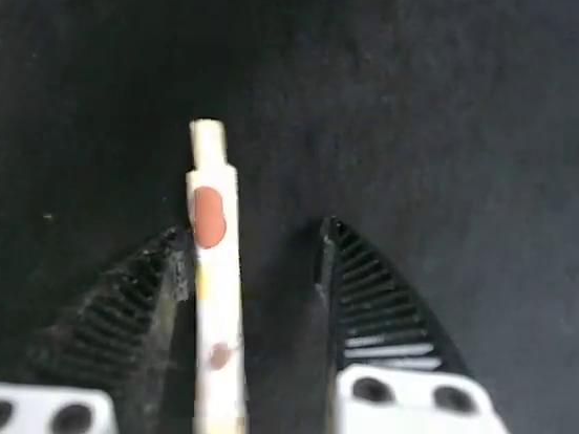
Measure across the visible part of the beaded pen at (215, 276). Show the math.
Physical size ≈ 1.2 cm
Edge pixels: (197, 277), (240, 276)
Size in pixels = √((240 − 197)² + (277 − 276)²) = 43 px
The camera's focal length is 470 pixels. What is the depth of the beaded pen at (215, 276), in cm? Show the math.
Distance from the camera = focal length × physical size ÷ size in pixels = 470 × 1.2 ÷ 43 = 13.1 cm
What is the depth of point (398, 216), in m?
0.148
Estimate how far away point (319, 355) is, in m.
0.153
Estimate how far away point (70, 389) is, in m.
0.081
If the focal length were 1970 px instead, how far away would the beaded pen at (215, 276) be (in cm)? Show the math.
Distance from the camera = focal length × physical size ÷ size in pixels = 1970 × 1.2 ÷ 43 = 55.0 cm
